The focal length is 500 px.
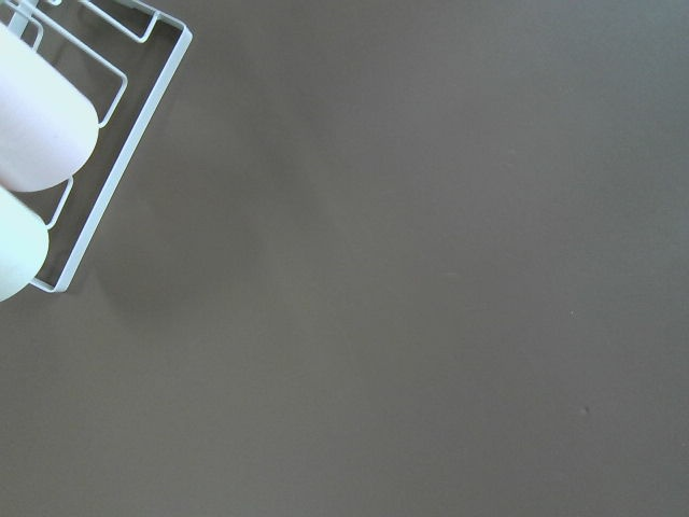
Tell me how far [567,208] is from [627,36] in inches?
5.65

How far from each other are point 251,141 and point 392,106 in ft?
0.376

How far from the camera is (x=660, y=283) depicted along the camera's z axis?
368 millimetres

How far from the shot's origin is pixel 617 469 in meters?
0.359

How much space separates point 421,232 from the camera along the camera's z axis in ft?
1.254

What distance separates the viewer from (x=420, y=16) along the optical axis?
1.300ft

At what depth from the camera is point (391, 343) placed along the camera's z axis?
37.6cm

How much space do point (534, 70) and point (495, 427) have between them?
272 millimetres

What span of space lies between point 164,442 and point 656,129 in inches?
17.38

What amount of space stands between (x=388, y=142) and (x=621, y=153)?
0.176 metres

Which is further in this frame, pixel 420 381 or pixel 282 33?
pixel 282 33

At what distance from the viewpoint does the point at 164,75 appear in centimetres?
40.3

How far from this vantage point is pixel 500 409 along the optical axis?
1.205 ft

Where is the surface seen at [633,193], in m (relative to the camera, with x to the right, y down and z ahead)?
(0.216, -0.051, 0.374)

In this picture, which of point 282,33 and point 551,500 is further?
point 282,33

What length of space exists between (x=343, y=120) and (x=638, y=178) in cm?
22.7

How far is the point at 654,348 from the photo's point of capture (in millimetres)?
364

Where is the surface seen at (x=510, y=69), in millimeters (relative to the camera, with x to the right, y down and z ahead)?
(129, -149, 389)

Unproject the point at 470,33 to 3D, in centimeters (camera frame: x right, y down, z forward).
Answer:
(9.9, -17.9, 39.3)

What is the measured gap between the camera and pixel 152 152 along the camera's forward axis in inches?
15.81
